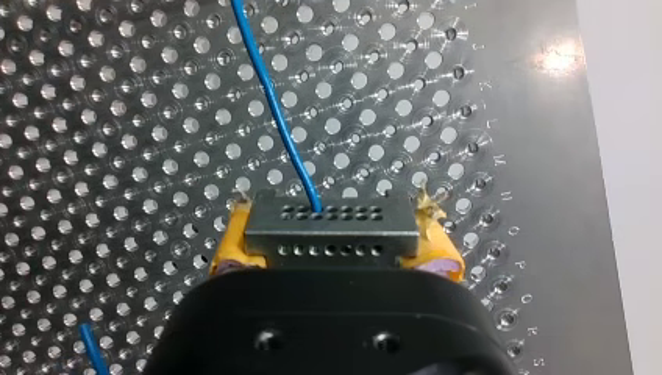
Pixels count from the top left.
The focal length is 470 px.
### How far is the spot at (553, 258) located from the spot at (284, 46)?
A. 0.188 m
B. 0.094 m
A. 0.188 m

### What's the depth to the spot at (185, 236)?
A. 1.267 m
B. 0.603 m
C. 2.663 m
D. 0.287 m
D. 0.287 m

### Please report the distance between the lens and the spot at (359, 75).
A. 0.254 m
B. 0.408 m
A. 0.254 m

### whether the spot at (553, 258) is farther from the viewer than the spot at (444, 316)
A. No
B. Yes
B. Yes

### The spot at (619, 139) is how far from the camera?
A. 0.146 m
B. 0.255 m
B. 0.255 m

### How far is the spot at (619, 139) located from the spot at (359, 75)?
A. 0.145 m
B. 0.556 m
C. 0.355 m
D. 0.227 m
A. 0.145 m

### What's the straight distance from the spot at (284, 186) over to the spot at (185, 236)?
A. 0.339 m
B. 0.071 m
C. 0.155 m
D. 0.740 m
B. 0.071 m

